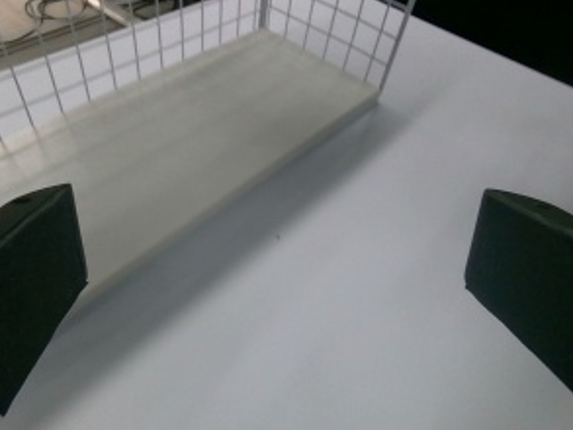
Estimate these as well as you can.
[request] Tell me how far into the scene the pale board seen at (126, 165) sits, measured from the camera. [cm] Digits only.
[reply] 29.8
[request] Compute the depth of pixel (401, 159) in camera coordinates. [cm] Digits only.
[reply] 37.0
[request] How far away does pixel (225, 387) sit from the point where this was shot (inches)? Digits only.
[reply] 8.8
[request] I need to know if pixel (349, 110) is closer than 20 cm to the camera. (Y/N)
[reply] N
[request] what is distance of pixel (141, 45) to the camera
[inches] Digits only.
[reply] 16.6
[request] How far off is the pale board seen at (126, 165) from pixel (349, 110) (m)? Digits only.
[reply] 0.195
